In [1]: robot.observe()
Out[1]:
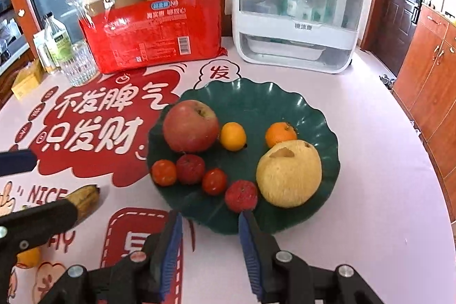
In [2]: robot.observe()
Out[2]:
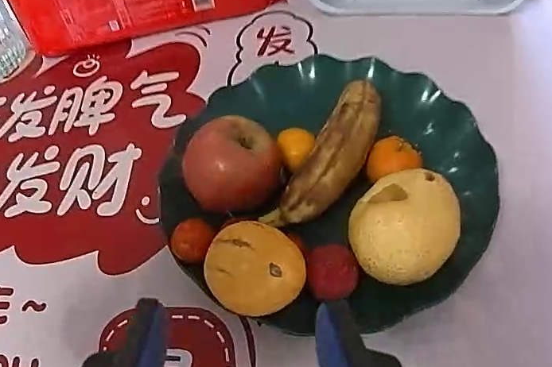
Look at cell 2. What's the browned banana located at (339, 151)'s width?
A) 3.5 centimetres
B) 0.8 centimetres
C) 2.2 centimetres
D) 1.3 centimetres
A

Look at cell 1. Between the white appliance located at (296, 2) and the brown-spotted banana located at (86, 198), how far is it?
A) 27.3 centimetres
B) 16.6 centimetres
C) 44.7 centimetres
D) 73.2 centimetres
C

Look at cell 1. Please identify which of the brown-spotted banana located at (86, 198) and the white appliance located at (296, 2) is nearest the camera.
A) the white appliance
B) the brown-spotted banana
B

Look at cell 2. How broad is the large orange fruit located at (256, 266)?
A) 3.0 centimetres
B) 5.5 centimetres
B

